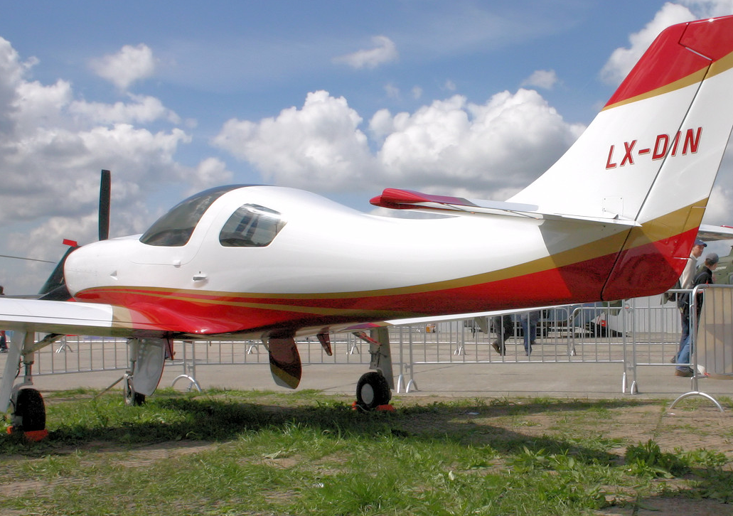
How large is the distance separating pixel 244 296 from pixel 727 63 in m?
4.11

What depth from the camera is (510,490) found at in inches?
159

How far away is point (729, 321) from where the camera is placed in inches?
325

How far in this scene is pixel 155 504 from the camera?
393cm

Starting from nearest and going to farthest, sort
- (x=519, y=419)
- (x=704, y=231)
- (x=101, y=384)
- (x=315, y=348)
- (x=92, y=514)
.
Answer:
1. (x=92, y=514)
2. (x=519, y=419)
3. (x=704, y=231)
4. (x=101, y=384)
5. (x=315, y=348)

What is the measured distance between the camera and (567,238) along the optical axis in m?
4.38

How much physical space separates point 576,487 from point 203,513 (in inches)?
86.4

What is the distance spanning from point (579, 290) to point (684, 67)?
1.55 meters

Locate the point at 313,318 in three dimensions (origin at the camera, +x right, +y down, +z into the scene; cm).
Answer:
(-46, 52, 586)

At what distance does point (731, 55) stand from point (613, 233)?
1.30 metres

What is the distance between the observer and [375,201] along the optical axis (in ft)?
13.4

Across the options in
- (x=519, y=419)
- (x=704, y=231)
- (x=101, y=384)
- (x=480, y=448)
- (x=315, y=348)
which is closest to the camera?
(x=480, y=448)

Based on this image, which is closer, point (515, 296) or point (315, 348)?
point (515, 296)

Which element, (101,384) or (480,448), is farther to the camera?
(101,384)

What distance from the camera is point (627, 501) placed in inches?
154

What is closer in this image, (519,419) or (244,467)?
(244,467)

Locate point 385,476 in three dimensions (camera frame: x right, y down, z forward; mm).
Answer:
(122, 1387, 4284)

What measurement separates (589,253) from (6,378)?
5.19 meters

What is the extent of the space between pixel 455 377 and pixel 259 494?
823 cm

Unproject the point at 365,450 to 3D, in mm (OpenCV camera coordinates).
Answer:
(-11, 1529, 5377)

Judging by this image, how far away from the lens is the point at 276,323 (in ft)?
20.0

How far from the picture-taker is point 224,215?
6.34m

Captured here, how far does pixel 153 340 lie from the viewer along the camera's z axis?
6.81 metres
